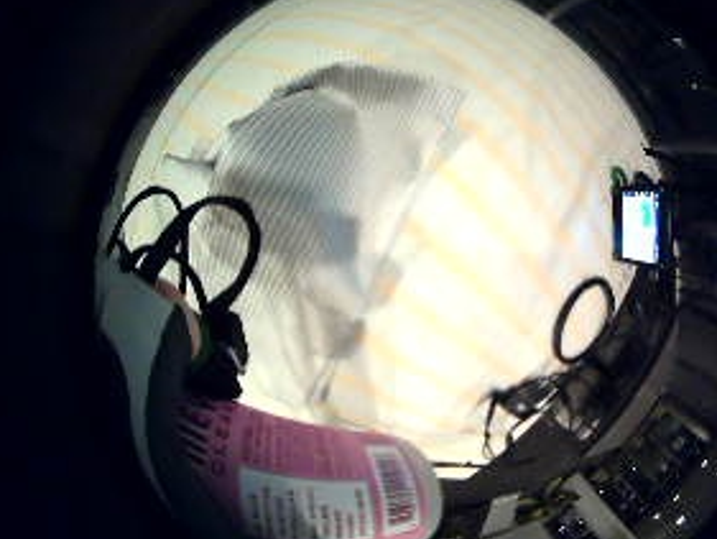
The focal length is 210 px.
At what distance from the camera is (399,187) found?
0.598 feet

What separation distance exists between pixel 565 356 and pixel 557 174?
265 millimetres

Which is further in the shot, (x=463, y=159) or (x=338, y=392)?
(x=338, y=392)

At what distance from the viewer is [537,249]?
0.17 meters

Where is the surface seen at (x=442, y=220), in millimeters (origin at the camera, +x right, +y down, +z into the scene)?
(79, -48, 187)

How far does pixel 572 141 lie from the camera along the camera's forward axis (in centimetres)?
13.1

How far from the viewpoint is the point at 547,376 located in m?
0.18

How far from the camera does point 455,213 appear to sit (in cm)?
18.4

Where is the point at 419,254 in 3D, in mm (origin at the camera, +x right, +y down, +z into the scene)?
(59, -15, 196)

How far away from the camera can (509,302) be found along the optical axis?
0.19 meters

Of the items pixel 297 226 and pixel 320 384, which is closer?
pixel 297 226

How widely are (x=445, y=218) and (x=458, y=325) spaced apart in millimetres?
115

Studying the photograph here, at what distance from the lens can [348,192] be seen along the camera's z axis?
0.593 ft

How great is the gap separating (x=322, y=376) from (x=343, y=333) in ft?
0.22

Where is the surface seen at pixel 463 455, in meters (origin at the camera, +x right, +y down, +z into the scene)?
(0.159, 0.351, 0.248)

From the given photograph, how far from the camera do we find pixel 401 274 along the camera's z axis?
0.20 meters

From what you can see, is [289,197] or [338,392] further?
[338,392]

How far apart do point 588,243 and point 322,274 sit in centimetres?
32.1

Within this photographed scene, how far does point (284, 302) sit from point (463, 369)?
0.697 feet

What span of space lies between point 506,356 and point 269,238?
0.962ft

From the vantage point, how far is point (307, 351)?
0.21 metres
